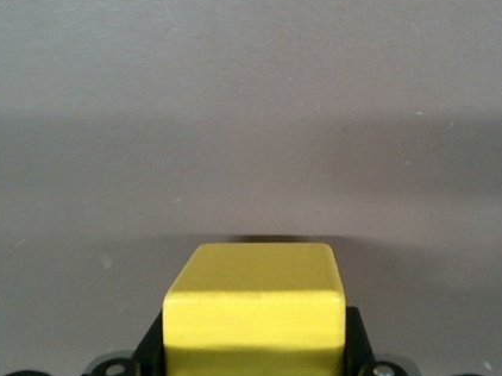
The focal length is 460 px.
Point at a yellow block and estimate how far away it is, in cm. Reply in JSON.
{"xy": [253, 337], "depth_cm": 13.1}
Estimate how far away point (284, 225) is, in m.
0.185
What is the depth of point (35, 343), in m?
0.208
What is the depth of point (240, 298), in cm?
13.1
